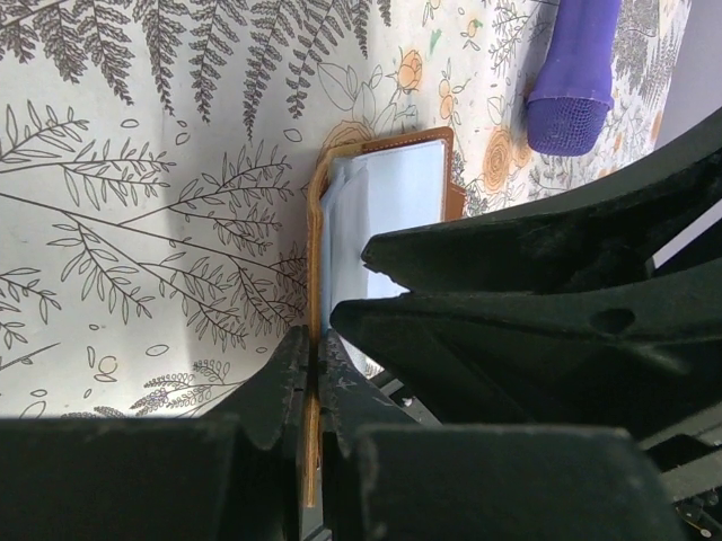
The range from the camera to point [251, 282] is 178 mm.
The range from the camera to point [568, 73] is 301 mm.
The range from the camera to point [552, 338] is 123 mm.
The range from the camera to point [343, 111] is 195 mm.
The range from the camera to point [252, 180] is 168 mm.
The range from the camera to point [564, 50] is 306 mm.
